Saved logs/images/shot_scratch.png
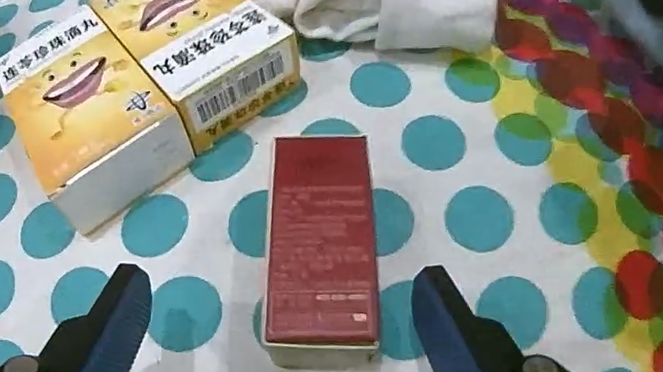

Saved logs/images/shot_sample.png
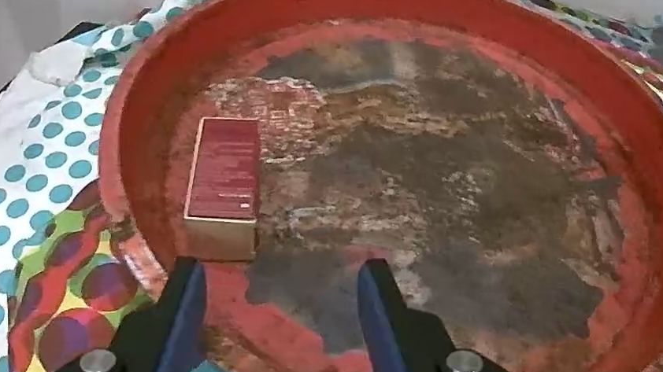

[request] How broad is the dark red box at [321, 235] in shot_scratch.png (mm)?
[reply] For the dark red box at [321, 235] in shot_scratch.png, the width is 28mm.
